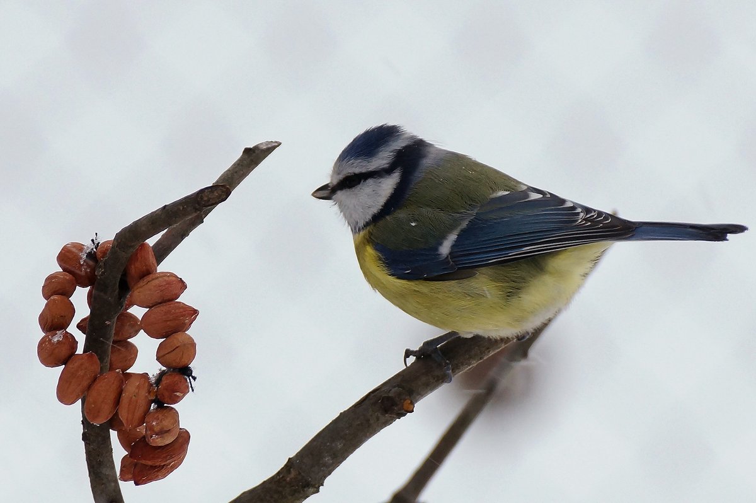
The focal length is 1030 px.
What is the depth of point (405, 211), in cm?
27.4
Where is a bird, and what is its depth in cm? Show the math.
Pixel: (472, 236)
Edges: (312, 193), (744, 230)
Span in pixels = sqrt((744 - 312)**2 + (230 - 193)**2) = 434 px
Actual span ~ 11.3 cm
Distance = focal length * actual span / span in pixels = 1030 * 11.3 / 434 = 26.8 cm
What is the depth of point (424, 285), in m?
0.262
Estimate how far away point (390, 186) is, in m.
0.279
